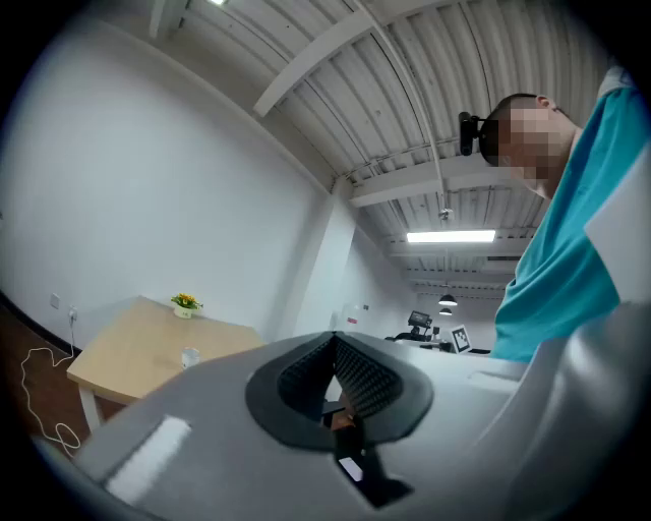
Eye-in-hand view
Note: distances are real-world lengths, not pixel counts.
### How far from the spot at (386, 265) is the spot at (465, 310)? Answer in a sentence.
A string stretched from the spot at (465, 310) to the spot at (386, 265) would measure 3.07 metres.

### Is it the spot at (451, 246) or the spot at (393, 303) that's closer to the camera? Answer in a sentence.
Looking at the spot at (451, 246) and the spot at (393, 303), what sits nearer the lens is the spot at (451, 246).

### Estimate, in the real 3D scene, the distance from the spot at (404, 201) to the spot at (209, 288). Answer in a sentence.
The distance separating the spot at (404, 201) and the spot at (209, 288) is roughly 2.62 metres.

